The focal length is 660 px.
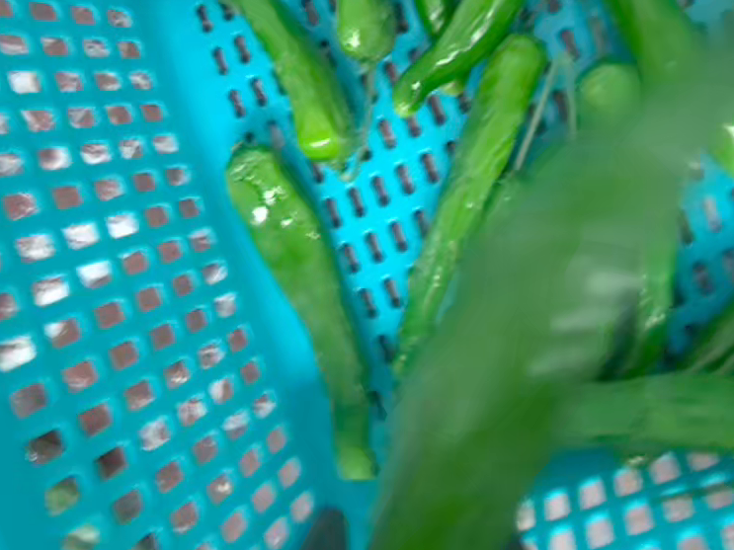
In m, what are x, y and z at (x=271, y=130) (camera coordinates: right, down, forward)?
(-0.032, -0.047, 0.227)

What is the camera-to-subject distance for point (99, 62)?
0.664 ft

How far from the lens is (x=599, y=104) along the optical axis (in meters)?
0.176

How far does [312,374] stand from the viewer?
0.235m

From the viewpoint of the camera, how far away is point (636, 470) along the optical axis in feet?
0.634

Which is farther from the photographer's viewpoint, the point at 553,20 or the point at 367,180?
the point at 367,180

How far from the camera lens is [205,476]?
0.195m

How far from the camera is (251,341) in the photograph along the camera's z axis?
22.4cm

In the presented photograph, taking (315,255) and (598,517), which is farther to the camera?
(315,255)

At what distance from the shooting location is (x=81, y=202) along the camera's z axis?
0.609 feet

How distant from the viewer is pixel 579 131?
18.3 cm

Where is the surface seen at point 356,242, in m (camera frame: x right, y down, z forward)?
(-0.003, -0.011, 0.222)

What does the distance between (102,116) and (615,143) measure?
148mm

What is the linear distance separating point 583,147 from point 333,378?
0.103 metres

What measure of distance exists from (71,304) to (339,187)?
0.085m

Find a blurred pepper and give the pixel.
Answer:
[512,357]

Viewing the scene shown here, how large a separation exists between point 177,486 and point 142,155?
0.294 ft
